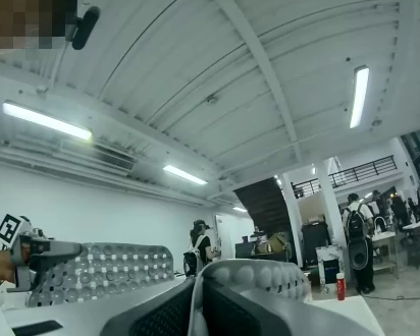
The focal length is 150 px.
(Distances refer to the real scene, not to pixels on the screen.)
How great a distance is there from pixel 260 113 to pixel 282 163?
1.906m

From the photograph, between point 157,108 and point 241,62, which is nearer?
point 241,62

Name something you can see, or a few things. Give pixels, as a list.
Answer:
- mat (105,268)

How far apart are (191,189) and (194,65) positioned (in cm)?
338.6

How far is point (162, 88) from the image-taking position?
1.779 meters

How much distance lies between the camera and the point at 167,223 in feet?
12.263

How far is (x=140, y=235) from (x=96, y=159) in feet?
6.188

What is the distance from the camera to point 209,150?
304.6 centimetres

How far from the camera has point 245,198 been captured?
15.480 feet

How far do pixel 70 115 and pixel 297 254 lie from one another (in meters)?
4.903

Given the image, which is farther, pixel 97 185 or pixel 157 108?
pixel 97 185

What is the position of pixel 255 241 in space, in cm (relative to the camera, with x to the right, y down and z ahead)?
(123.4, 192.2, 373.0)

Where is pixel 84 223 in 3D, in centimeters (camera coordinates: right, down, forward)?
(-228.4, 92.2, 221.4)

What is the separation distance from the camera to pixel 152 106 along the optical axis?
77.47 inches

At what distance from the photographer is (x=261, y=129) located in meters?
2.646

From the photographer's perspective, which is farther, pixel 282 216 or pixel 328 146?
pixel 282 216

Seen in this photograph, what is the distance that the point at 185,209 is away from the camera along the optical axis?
175.48 inches

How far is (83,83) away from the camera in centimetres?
140.8
